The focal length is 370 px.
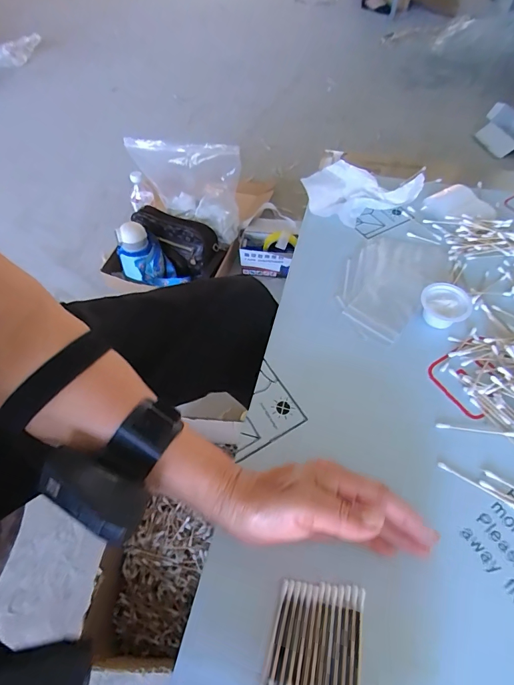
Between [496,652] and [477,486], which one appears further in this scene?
[477,486]

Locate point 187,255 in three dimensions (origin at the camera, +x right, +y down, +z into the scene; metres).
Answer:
(-0.185, -0.237, 0.994)

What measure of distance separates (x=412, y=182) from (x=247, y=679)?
1.802 feet

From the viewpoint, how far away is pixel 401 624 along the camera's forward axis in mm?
280

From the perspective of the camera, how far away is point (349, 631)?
282mm

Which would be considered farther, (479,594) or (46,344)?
(479,594)

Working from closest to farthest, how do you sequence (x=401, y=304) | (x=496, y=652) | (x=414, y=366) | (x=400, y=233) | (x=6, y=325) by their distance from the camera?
(x=6, y=325) → (x=496, y=652) → (x=414, y=366) → (x=401, y=304) → (x=400, y=233)

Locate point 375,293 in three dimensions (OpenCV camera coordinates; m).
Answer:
(0.147, -0.062, 0.450)

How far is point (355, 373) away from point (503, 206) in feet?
1.257

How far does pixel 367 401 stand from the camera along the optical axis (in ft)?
1.233

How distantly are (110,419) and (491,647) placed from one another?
12.51 inches

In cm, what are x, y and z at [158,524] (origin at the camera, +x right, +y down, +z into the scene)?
(-16.6, 30.9, 66.0)

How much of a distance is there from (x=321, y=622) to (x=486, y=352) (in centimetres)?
30.0

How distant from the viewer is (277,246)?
979 mm

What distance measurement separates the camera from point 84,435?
0.269 m

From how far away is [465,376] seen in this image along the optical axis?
1.260 feet

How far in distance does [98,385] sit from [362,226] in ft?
1.356

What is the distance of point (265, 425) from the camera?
370mm

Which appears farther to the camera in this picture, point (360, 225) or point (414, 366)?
point (360, 225)

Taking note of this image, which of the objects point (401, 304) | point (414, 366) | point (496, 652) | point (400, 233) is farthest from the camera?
point (400, 233)

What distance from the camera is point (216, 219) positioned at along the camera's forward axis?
100.3 centimetres

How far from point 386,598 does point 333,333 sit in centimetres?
24.5

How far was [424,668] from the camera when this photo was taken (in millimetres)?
267
